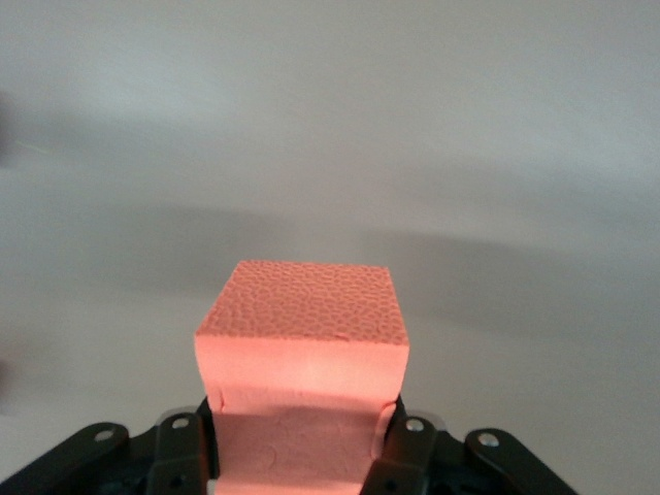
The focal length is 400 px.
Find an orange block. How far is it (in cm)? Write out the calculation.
Pixel: (301, 342)
Endpoints: (202, 377), (402, 377)
Size in the image = 402 - 202 = 200 px
Real size ≈ 5.8 cm
Distance from the camera = focal length · real size / size in the image = 400 · 5.8 / 200 = 11.6 cm
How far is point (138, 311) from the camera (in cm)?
34.5
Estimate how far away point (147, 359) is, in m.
0.358
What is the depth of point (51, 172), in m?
0.317
